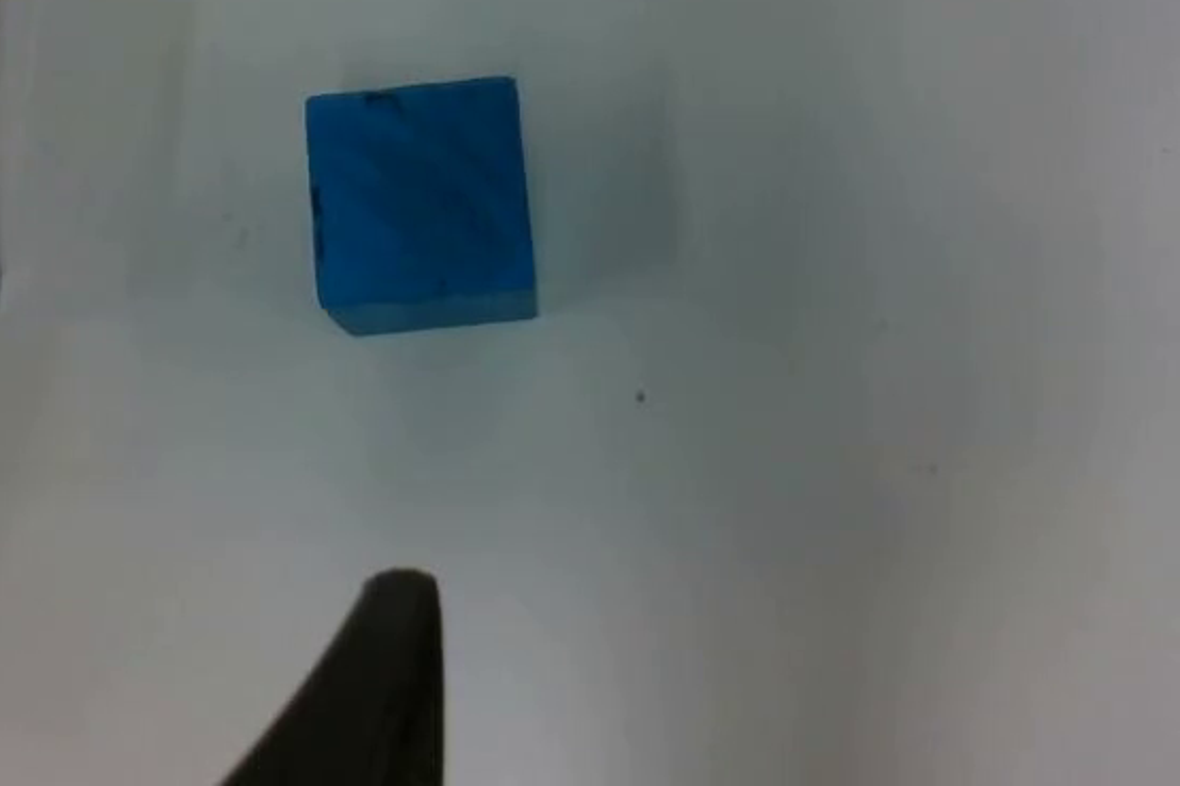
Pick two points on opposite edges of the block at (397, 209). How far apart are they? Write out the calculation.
True size ≈ 4.9 cm
Edges: (314, 217), (526, 197)
Size in the image = √((526 − 314)² + (217 − 197)²) = 213 px
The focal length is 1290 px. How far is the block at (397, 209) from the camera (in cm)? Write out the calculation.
Depth = focal length × true size / size in the image = 1290 × 4.9 / 213 = 29.7 cm
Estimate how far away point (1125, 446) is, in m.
0.33
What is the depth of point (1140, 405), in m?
0.33
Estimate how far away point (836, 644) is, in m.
0.32
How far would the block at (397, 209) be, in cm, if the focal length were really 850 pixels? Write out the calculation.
Depth = focal length × true size / size in the image = 850 × 4.9 / 213 = 19.6 cm
